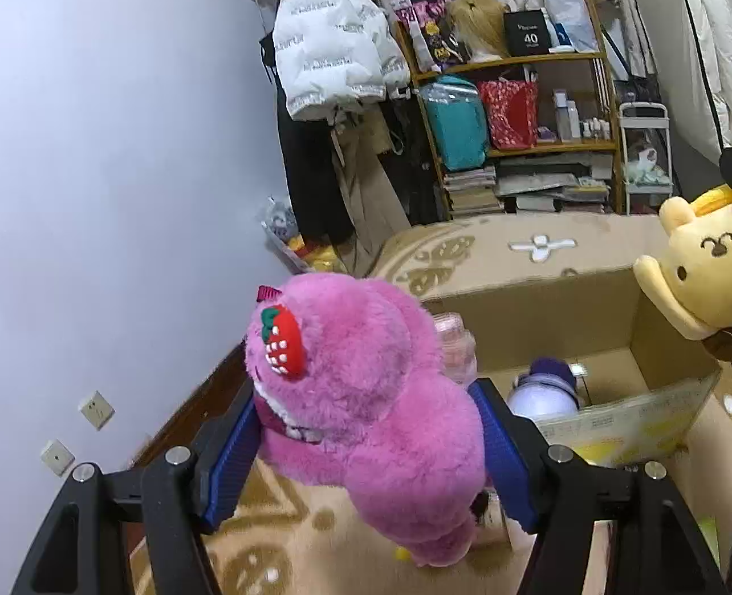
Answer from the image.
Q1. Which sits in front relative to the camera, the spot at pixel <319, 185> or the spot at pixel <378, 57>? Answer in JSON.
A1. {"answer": "spot at pixel <378, 57>"}

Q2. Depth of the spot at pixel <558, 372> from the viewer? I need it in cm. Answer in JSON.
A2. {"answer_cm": 28.7}

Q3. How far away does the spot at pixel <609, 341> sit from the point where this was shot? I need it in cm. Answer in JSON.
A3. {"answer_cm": 30.5}

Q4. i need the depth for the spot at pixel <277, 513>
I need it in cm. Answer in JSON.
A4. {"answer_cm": 29.0}

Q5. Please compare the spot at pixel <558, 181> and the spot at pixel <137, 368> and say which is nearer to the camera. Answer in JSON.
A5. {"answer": "spot at pixel <137, 368>"}

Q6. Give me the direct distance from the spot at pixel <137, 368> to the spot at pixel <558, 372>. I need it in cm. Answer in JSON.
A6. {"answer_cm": 105.9}

